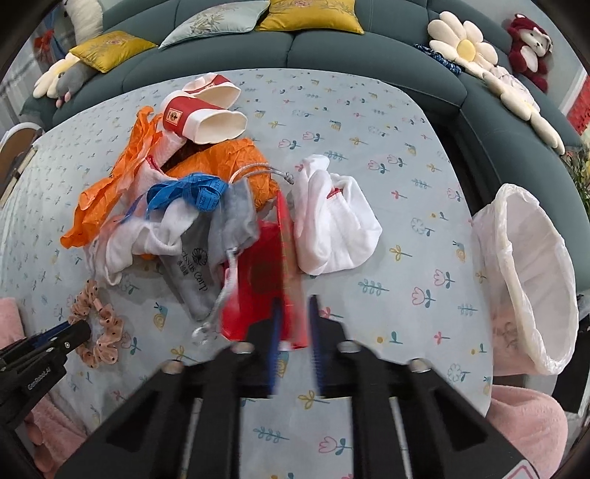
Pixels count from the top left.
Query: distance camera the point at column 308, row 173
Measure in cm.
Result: Approximately 17.3 cm.
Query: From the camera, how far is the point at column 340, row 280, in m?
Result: Approximately 0.169 m.
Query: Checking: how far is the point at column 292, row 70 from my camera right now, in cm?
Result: 32.6 cm or so.
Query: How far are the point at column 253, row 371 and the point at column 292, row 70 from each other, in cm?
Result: I get 44.9 cm.
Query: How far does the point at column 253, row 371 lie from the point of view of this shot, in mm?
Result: Approximately 69 mm.
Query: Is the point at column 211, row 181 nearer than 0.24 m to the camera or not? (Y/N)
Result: Y
